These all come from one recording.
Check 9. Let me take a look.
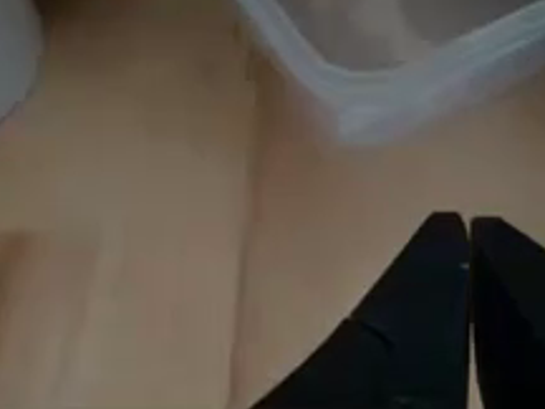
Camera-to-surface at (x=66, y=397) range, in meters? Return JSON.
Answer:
{"estimate_m": 0.264}
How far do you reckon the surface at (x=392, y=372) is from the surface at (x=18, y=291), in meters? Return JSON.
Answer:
{"estimate_m": 0.233}
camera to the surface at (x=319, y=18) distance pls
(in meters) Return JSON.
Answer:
{"estimate_m": 0.329}
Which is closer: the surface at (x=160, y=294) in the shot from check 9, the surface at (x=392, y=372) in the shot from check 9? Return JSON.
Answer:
{"estimate": "surface at (x=392, y=372) in the shot from check 9"}
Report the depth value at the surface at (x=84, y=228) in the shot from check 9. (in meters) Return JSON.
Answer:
{"estimate_m": 0.290}
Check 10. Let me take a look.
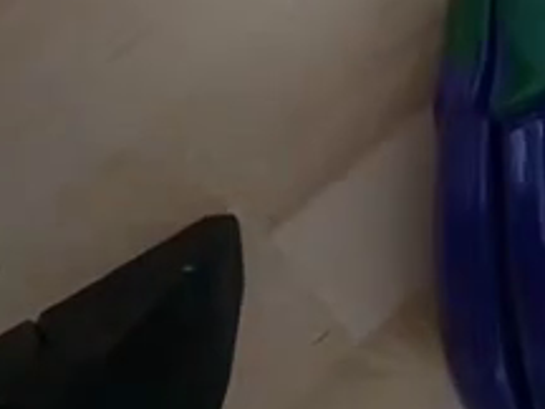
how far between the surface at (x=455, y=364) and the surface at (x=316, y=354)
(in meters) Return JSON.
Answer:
{"estimate_m": 0.023}
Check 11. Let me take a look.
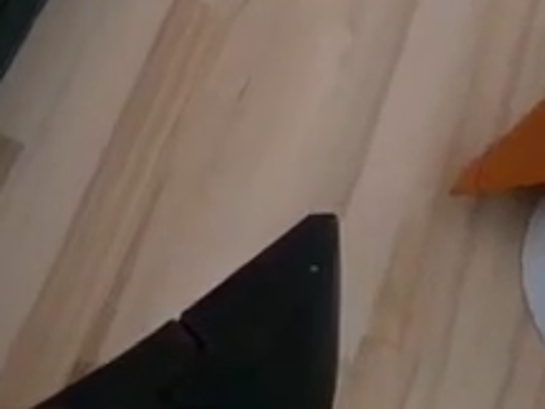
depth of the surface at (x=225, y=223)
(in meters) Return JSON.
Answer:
{"estimate_m": 0.299}
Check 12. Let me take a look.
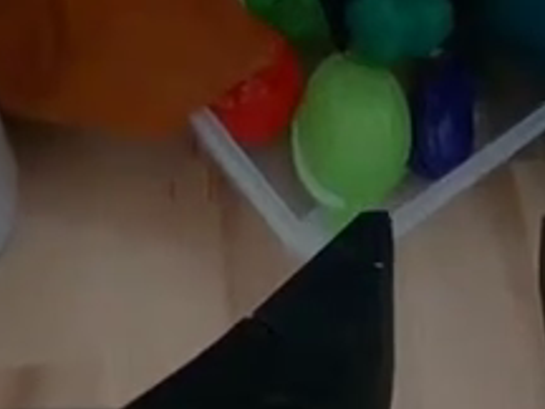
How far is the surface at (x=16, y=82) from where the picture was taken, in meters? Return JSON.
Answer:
{"estimate_m": 0.309}
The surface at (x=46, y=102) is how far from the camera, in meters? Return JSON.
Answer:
{"estimate_m": 0.309}
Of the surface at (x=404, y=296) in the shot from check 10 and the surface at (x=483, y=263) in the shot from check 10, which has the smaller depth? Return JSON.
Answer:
{"estimate": "surface at (x=483, y=263) in the shot from check 10"}
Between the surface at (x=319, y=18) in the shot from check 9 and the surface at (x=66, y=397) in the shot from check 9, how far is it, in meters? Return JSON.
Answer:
{"estimate_m": 0.168}
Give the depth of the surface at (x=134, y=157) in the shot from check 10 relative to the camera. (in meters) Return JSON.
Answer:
{"estimate_m": 0.103}
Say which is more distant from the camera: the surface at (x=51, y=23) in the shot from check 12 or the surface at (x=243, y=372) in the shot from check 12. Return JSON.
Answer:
{"estimate": "surface at (x=51, y=23) in the shot from check 12"}
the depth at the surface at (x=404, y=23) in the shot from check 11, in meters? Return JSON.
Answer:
{"estimate_m": 0.331}
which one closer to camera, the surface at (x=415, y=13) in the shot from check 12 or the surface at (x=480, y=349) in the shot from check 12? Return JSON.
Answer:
{"estimate": "surface at (x=415, y=13) in the shot from check 12"}
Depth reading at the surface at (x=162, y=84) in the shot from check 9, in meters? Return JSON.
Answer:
{"estimate_m": 0.318}
